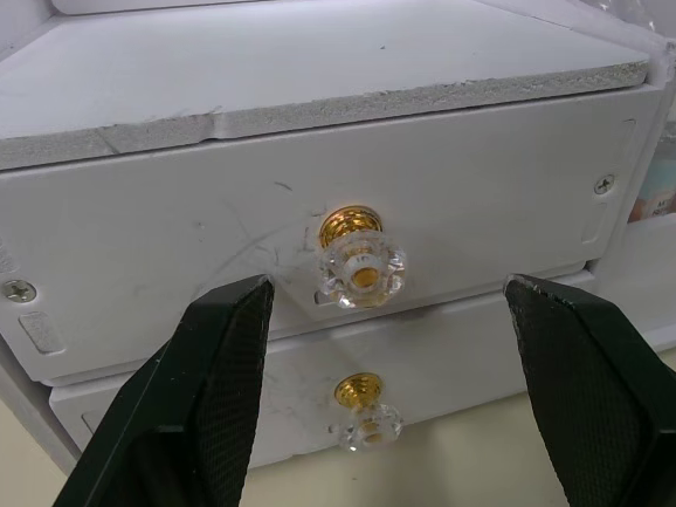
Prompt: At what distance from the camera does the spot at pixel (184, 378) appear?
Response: That's 0.061 meters.

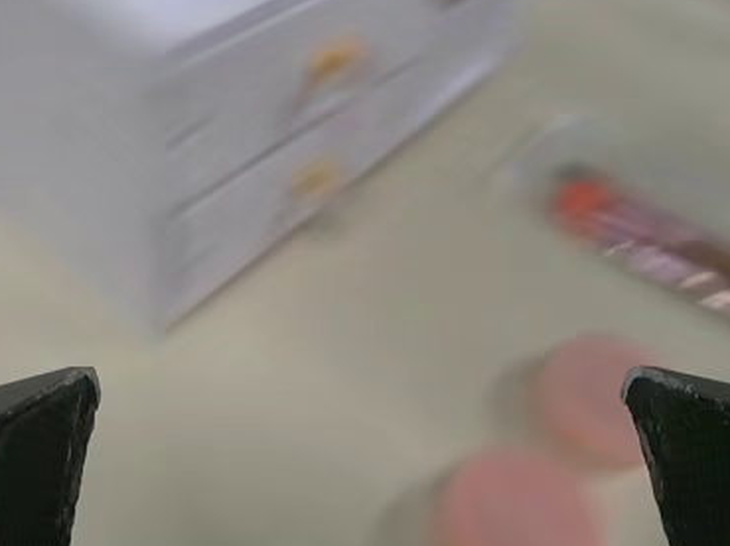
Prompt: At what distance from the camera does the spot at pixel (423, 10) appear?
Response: That's 0.321 meters.

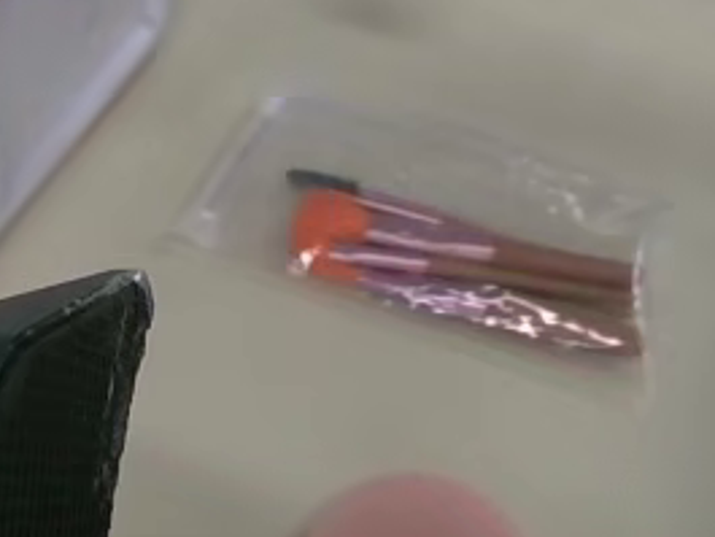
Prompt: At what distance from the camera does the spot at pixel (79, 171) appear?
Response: That's 0.366 meters.

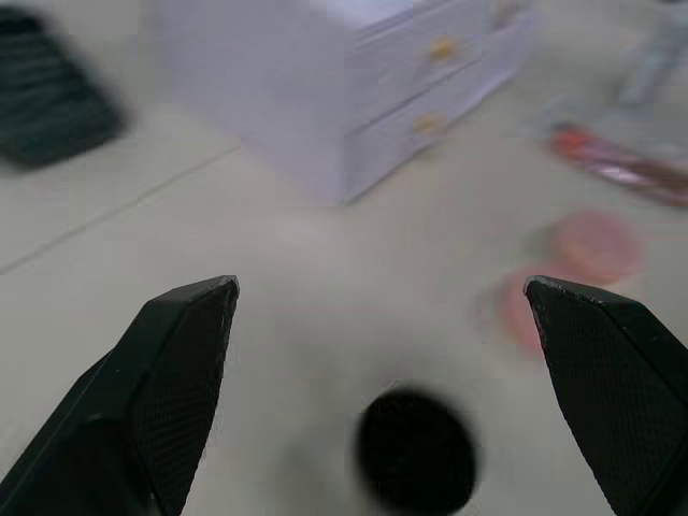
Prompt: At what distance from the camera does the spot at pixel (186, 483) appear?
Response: That's 0.070 meters.

